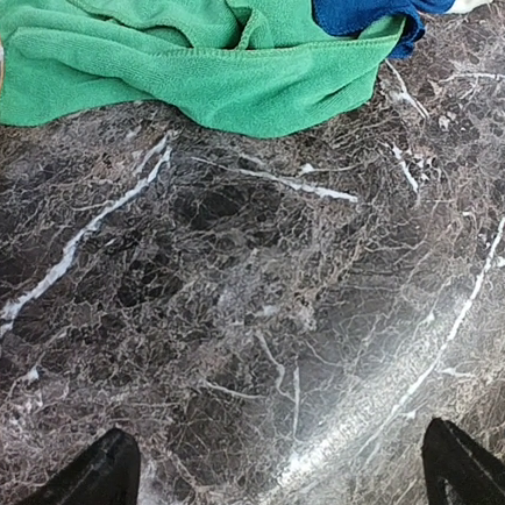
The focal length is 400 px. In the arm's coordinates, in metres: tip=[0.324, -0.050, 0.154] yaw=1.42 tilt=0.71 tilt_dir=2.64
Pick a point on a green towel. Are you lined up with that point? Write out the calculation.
Green towel: pixel (217, 38)
Where the gripper would land if lowered straight down: (215, 386)
Error right in the image ≈ -0.009 m
Error up in the image ≈ 0.209 m
Image right, in the arm's axes = (cos(yaw), sin(yaw)) = (cos(1.42), sin(1.42)) = (0.150, 0.989)
Image up, in the arm's axes = (-sin(yaw), cos(yaw)) = (-0.989, 0.150)
Move = error right × image right + error up × image up = -0.009 × (0.150, 0.989) + 0.209 × (-0.989, 0.150) = (-0.208, 0.022) m
New position = tip + move = (0.324, -0.050) + (-0.208, 0.022) = (0.116, -0.028) m
Distance to move = √((-0.208)² + 0.022²) = 0.209 m
Lined up (within 0.02 m)? 0.209 ≥ 0.02, so no
